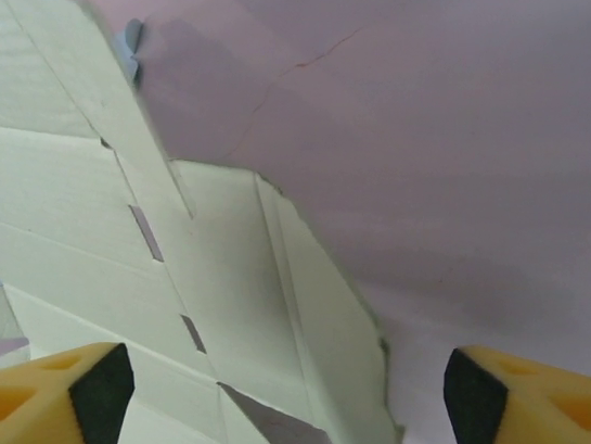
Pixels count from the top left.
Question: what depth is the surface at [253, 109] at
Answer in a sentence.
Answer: In camera coordinates, the surface at [253, 109] has a depth of 11 in.

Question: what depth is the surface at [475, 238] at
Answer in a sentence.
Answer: In camera coordinates, the surface at [475, 238] has a depth of 7 in.

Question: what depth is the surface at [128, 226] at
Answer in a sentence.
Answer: In camera coordinates, the surface at [128, 226] has a depth of 5 in.

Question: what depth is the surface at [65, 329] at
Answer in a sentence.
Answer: In camera coordinates, the surface at [65, 329] has a depth of 8 in.

